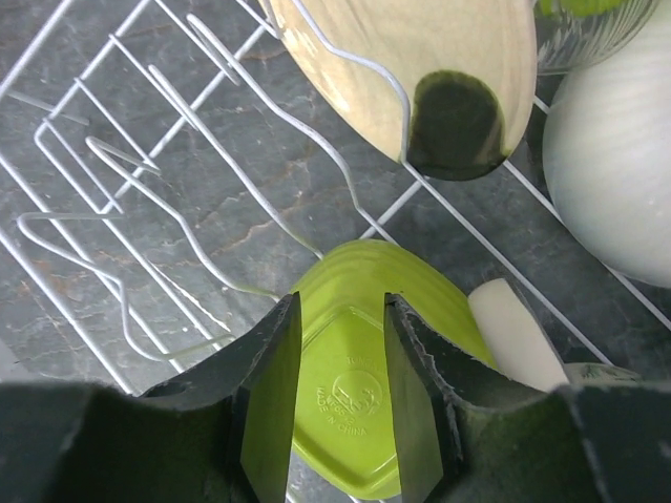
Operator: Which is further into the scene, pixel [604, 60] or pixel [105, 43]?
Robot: pixel [105, 43]
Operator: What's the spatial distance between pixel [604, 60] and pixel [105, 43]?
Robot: 26.4 centimeters
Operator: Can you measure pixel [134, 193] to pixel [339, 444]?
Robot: 19.0 centimeters
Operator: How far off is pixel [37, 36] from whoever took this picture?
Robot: 28.2 centimeters
